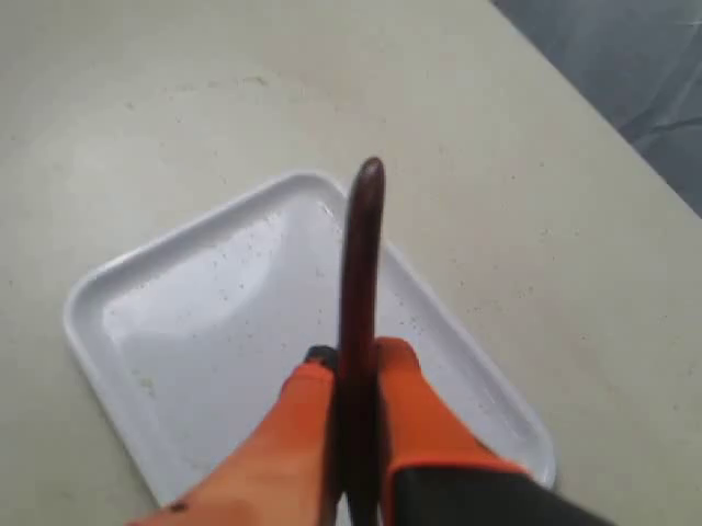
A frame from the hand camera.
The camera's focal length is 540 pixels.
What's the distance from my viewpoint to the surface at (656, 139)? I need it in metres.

Somewhere near 0.568 metres.

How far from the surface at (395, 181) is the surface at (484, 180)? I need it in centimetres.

Close to 6.8 centimetres.

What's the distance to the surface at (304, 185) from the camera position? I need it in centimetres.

It's about 36.8 centimetres away.

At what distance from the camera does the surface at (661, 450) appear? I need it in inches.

It's 13.0 inches away.

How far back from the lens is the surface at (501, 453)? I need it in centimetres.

Depth: 31.2 centimetres.

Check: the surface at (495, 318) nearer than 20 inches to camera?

Yes.

